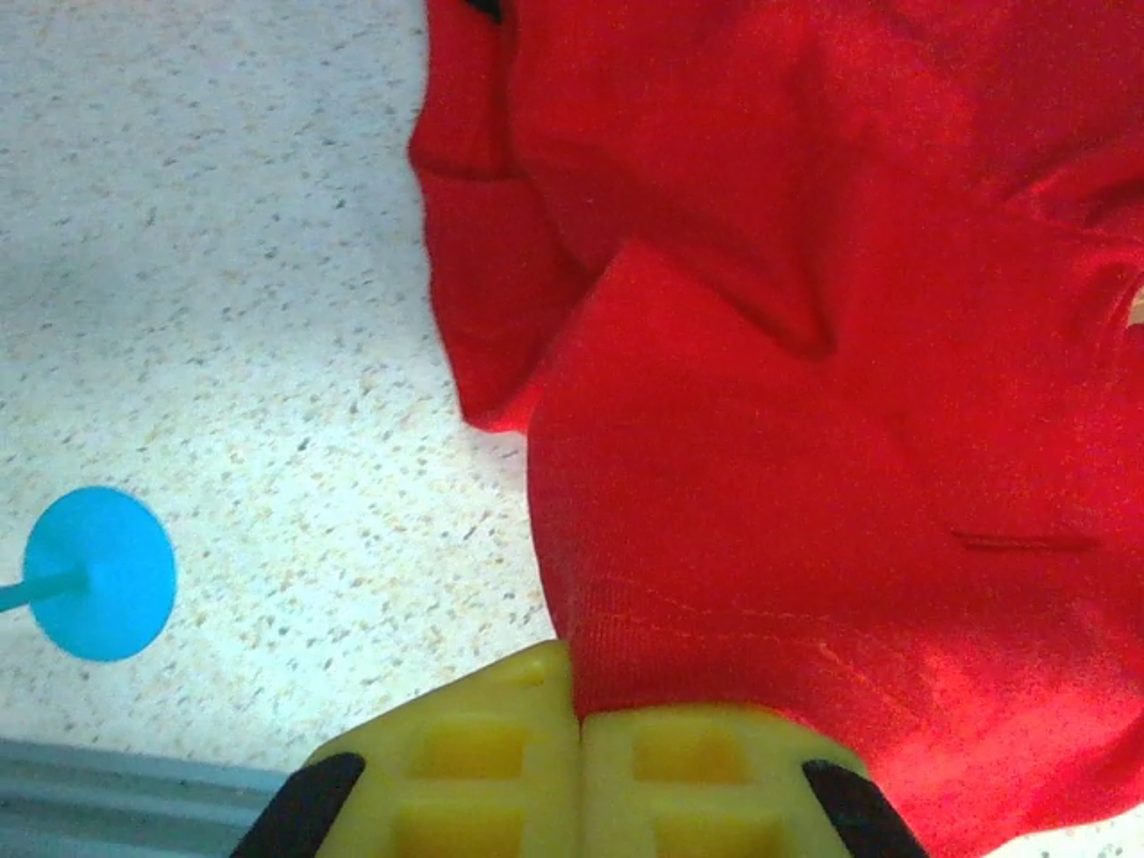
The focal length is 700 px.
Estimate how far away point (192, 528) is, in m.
0.292
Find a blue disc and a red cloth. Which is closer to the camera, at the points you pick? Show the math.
Blue disc: pixel (99, 572), depth ≈ 29.6 cm
Red cloth: pixel (823, 394), depth ≈ 23.3 cm
Depths: 23.3 < 29.6
Closer to the camera: red cloth
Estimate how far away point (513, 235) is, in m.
0.254
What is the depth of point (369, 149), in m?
0.277
